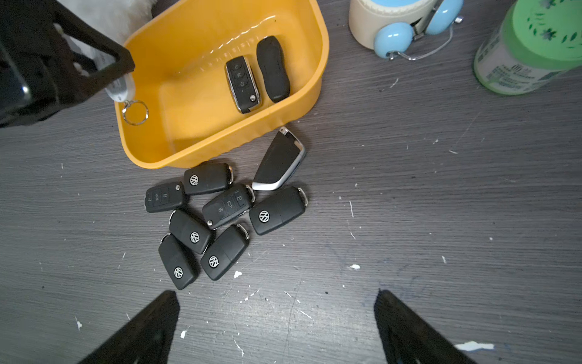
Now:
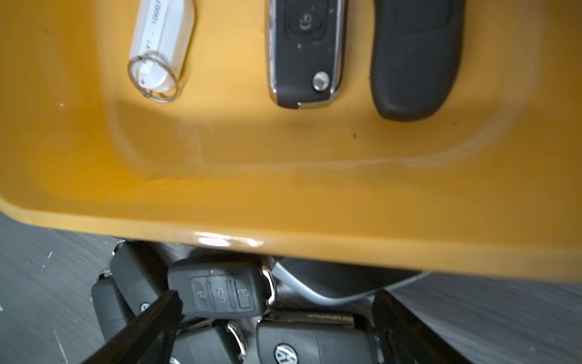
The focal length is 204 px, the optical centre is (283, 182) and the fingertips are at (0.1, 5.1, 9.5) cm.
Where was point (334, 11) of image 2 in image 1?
[250, 78]
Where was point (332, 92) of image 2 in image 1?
[257, 100]
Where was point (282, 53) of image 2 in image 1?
[237, 95]
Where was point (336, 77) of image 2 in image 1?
[258, 95]
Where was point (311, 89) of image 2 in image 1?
[251, 101]
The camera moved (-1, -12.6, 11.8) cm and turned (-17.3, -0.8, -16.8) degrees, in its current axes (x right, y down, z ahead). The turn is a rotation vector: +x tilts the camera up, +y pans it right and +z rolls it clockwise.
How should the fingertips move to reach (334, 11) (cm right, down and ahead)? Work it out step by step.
In image 1: (250, 78)
Lens distortion: small, but non-square pixels can throw off triangulation
Estimated depth ≈ 7.7 cm
Right of the camera ≈ 1.9 cm
Down from the camera ≈ -6.0 cm
Offset = (right, down, depth) − fingertips = (1.9, -6.0, 7.7) − (0.1, 5.1, 9.5) = (1.8, -11.1, -1.8) cm
Would closing now pinch that exact spot? no
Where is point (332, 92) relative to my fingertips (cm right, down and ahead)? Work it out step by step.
In image 1: (257, 100)
Lens distortion: small, but non-square pixels can throw off triangulation
Estimated depth ≈ 8.3 cm
Right of the camera ≈ 2.0 cm
Down from the camera ≈ -3.4 cm
Offset = (right, down, depth) − fingertips = (2.0, -3.4, 8.3) − (0.1, 5.1, 9.5) = (1.9, -8.5, -1.2) cm
Would closing now pinch that exact spot? no
